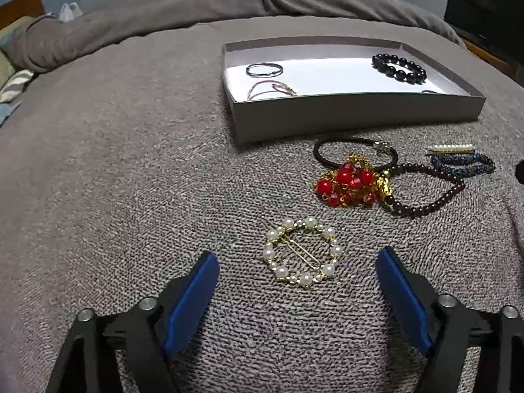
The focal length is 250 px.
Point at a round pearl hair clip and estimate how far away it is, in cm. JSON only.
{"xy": [319, 271], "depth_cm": 11.5}
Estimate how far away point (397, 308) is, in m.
0.085
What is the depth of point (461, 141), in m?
0.203
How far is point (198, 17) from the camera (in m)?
0.535
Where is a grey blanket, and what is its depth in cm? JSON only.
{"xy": [118, 173], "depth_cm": 16.2}
